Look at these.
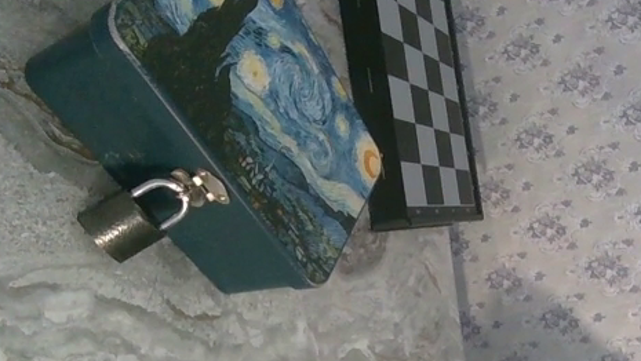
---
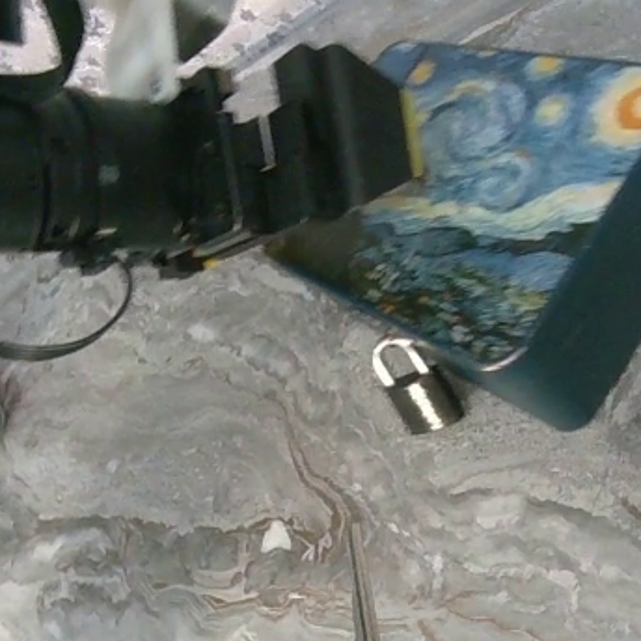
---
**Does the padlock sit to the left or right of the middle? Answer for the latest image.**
right

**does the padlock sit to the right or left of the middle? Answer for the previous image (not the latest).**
left

